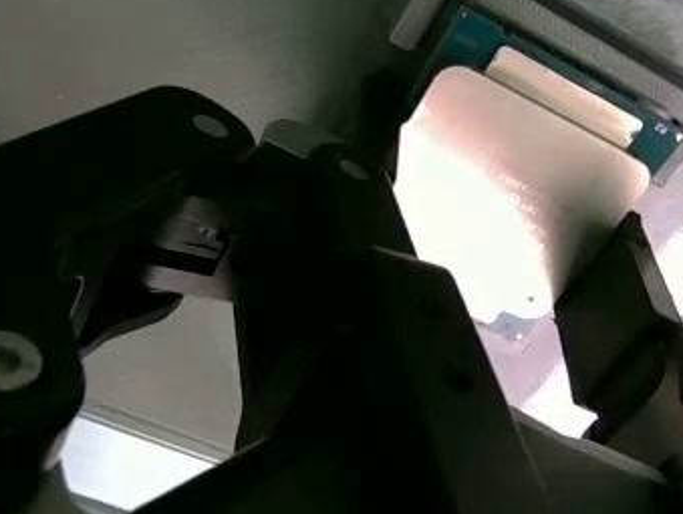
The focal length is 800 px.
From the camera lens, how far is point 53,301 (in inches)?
3.12

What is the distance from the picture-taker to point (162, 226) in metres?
0.108

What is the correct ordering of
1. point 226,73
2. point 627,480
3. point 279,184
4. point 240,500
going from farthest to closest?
point 226,73
point 279,184
point 627,480
point 240,500

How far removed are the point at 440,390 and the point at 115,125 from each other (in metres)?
0.057

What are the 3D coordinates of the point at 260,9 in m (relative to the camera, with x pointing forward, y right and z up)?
(0.142, -0.014, 0.044)

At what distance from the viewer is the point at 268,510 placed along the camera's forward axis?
69mm

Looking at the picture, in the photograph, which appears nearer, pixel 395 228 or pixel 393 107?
pixel 395 228

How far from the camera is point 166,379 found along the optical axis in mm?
195

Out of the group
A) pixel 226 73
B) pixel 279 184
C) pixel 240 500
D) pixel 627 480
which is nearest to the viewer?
pixel 240 500

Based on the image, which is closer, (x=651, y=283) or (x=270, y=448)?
(x=270, y=448)

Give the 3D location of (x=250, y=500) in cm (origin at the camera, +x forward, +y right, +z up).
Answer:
(7.0, -0.8, -2.1)

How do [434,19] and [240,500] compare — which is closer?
[240,500]

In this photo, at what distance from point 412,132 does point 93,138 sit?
0.054m

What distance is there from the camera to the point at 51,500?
0.232 feet

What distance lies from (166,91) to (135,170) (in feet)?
0.073

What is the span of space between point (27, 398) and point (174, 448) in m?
0.142

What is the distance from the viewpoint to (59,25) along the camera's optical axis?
147mm

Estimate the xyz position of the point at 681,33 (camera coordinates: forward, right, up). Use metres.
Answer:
(0.137, 0.061, 0.040)

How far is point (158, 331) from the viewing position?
18.7 cm

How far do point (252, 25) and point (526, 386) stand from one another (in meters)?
0.103

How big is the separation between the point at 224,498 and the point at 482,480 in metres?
0.023

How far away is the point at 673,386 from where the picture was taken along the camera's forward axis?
0.112 meters

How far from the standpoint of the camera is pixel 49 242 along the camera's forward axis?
8.6 cm
